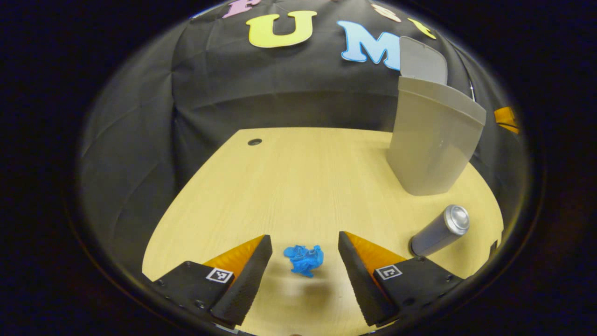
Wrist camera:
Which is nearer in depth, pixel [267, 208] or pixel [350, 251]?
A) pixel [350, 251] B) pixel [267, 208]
A
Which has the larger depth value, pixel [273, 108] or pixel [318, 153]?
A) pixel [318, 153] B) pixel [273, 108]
B
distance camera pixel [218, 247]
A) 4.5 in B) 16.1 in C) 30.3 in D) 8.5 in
D
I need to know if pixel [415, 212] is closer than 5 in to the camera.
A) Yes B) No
B
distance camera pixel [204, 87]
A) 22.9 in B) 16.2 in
A
